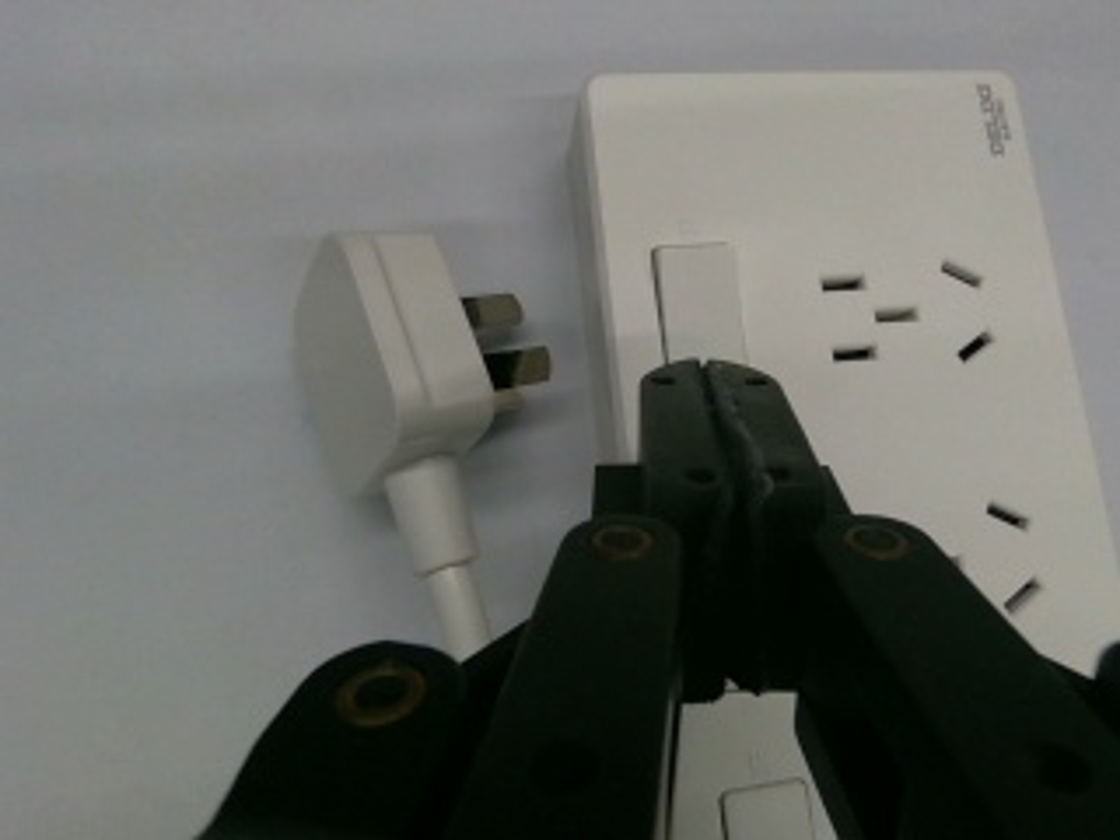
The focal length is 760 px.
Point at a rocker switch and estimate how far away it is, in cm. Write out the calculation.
Position in the image: (694, 302)
Endpoints: (660, 308), (740, 300)
Span in the image = √((740 − 660)² + (308 − 300)²) = 80 px
True span ≈ 1.4 cm
Depth = focal length × true span / span in the image = 760 × 1.4 / 80 = 13.3 cm
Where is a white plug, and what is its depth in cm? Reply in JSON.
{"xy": [379, 358], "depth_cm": 10.7}
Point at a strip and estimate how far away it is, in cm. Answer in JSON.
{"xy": [887, 211], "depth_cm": 13.8}
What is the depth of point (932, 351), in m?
0.14
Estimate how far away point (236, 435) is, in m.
0.14
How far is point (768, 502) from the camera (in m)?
0.08
